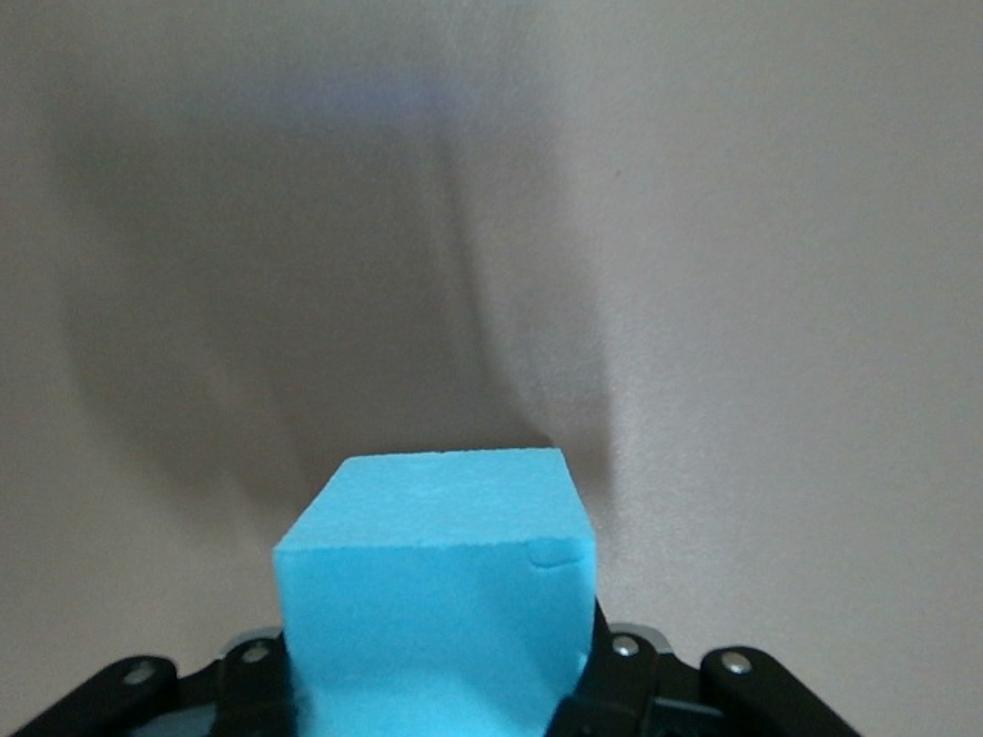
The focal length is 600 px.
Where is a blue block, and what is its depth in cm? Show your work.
Location: (435, 575)
Edges: (280, 592), (593, 592)
Size in pixels = 593 − 280 = 313 px
Real size ≈ 5.8 cm
Depth = focal length × real size ÷ size in pixels = 600 × 5.8 ÷ 313 = 11.1 cm
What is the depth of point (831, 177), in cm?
16.0
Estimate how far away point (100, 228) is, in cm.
15.4
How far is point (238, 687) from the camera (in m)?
0.10
